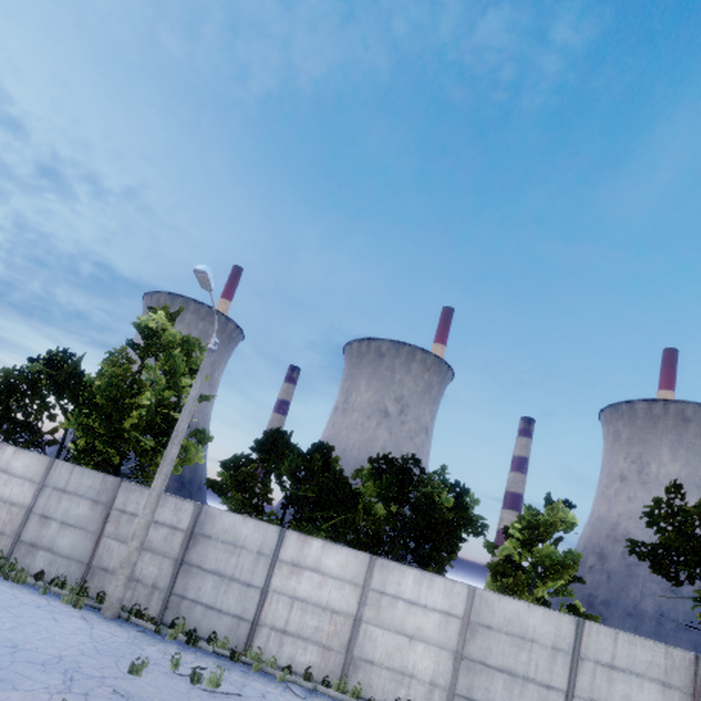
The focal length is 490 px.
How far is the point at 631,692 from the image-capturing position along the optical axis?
39.9ft

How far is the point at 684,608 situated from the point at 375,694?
82.8 m

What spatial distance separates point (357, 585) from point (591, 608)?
82252 millimetres

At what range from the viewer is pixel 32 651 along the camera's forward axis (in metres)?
9.24

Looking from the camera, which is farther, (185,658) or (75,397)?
(75,397)

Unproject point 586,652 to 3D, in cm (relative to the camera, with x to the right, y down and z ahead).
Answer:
(629, 813, 1259)

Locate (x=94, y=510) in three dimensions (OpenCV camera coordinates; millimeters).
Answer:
(-8586, 5421, 15576)

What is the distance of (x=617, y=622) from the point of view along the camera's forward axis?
7341 cm

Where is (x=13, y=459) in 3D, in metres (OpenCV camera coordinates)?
(-11.99, 3.97, 16.59)

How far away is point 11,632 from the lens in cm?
984

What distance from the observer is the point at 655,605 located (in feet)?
240

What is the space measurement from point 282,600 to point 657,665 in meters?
10.2

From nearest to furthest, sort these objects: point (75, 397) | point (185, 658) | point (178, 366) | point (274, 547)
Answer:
point (185, 658) < point (274, 547) < point (178, 366) < point (75, 397)

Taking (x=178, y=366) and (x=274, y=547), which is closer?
(x=274, y=547)

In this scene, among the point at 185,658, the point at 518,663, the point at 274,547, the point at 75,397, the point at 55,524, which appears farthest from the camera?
the point at 75,397

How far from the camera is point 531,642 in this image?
12.8 metres

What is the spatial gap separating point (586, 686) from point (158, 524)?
13074 mm

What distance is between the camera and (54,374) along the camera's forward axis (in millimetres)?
22693

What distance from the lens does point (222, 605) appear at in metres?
14.0

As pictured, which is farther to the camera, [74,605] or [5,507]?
[5,507]

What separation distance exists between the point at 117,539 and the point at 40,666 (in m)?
6.53

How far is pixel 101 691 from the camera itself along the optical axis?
842 cm

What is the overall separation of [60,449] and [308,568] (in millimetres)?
15786
